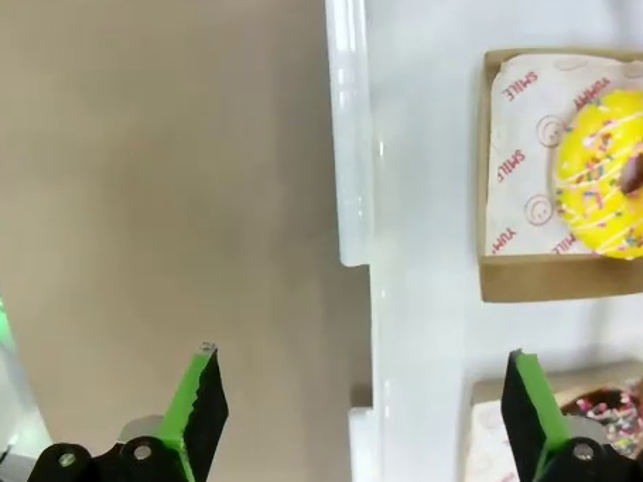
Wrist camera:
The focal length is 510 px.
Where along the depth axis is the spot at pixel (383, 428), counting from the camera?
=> Approx. 12.5 in
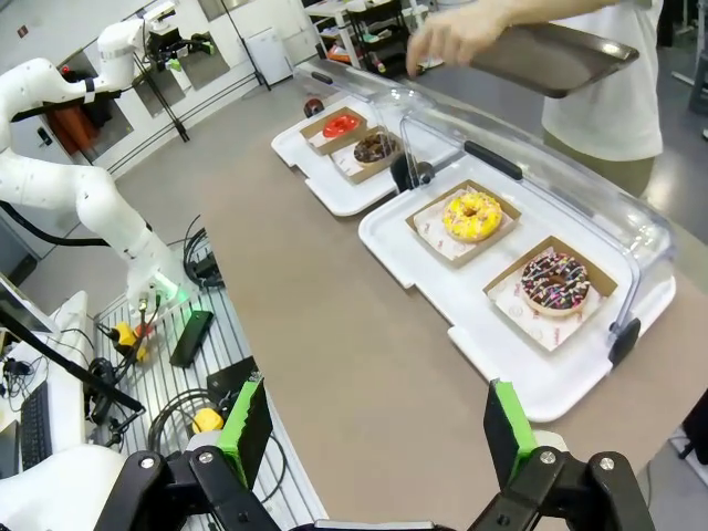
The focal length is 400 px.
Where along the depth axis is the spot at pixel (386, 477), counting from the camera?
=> Approx. 17.3 in
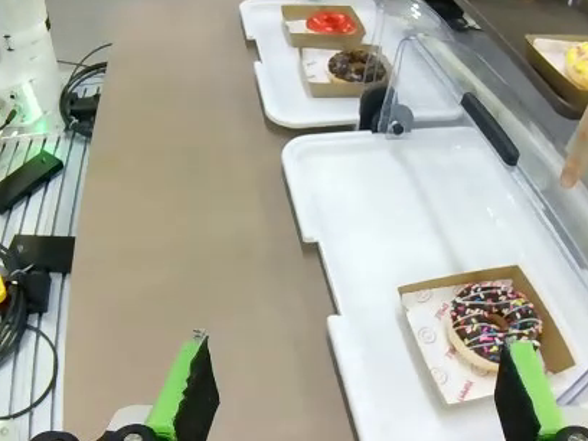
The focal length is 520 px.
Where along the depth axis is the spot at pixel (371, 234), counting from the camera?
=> Approx. 23.0 in
